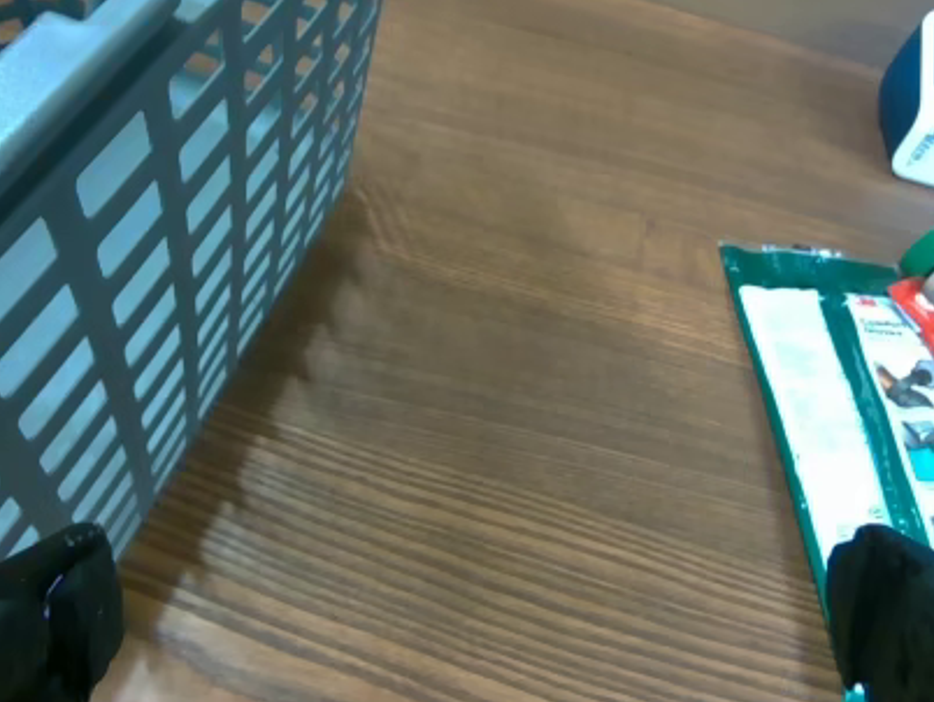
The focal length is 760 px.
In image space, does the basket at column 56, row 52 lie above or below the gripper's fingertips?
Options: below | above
above
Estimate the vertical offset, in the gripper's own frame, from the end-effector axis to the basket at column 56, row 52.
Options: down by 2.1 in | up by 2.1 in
up by 2.1 in
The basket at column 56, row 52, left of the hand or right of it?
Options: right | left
left
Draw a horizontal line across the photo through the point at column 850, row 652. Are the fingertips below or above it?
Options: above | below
above
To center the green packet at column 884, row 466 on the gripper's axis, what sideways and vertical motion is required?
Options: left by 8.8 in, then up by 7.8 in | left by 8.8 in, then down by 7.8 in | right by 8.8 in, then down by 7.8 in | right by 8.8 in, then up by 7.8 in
right by 8.8 in, then down by 7.8 in
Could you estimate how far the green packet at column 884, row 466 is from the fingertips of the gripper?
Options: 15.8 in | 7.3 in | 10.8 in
15.8 in
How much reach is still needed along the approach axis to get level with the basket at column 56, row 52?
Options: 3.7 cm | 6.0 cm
6.0 cm
